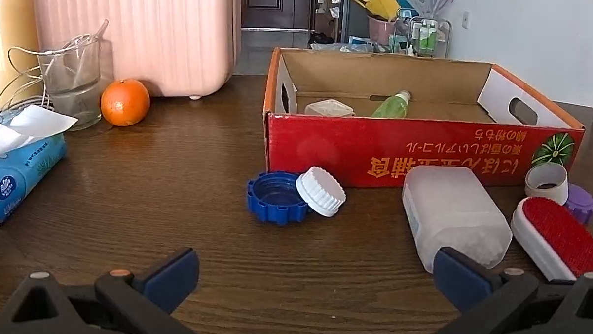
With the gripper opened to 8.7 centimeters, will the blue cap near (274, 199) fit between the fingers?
Yes.
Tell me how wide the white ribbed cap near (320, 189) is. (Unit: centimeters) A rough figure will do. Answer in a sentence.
The breadth of the white ribbed cap near (320, 189) is about 4 centimeters.
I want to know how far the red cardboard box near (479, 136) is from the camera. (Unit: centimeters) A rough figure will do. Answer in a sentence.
Measured from the camera, the red cardboard box near (479, 136) is 31 centimeters away.
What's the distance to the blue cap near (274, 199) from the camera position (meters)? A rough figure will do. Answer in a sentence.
In camera coordinates, the blue cap near (274, 199) has a depth of 0.29 meters.
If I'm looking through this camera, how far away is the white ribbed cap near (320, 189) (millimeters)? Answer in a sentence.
The white ribbed cap near (320, 189) appears at a camera distance of 277 millimeters.
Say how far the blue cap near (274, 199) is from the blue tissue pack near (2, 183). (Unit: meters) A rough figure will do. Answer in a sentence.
Taking depth into account, the blue cap near (274, 199) and the blue tissue pack near (2, 183) are 0.25 meters apart.
